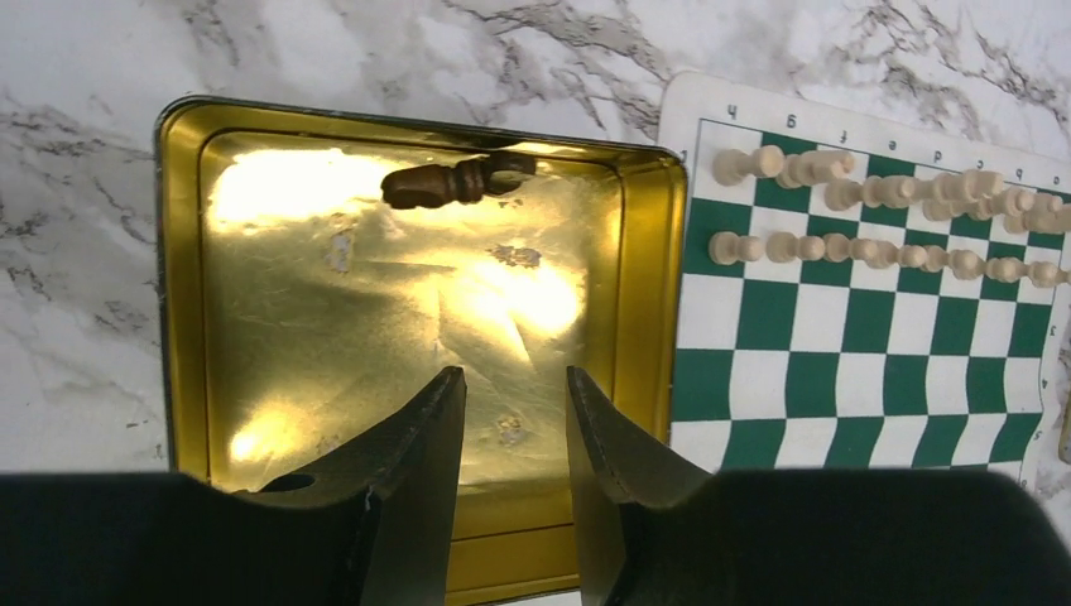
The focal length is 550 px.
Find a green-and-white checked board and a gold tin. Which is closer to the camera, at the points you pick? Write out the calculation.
Green-and-white checked board: at (856, 366), depth ≈ 31.3 cm
Gold tin: at (336, 293), depth ≈ 21.4 cm
Compare the depths: 21.4 < 31.3
Closer: gold tin
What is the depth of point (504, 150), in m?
0.200
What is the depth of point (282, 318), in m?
0.209
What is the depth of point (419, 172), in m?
0.203
